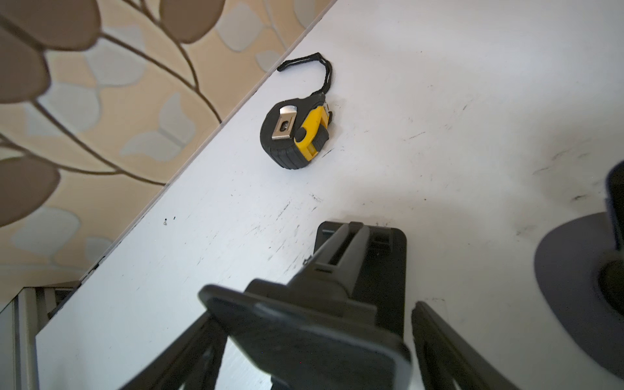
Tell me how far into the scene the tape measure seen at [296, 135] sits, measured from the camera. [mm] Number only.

194

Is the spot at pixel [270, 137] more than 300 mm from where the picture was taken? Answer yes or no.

No

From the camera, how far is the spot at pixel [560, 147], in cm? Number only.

15.8

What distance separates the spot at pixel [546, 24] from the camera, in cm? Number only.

19.8

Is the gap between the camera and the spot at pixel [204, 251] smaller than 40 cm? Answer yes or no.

Yes

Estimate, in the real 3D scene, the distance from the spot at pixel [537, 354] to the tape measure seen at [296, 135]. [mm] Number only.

208

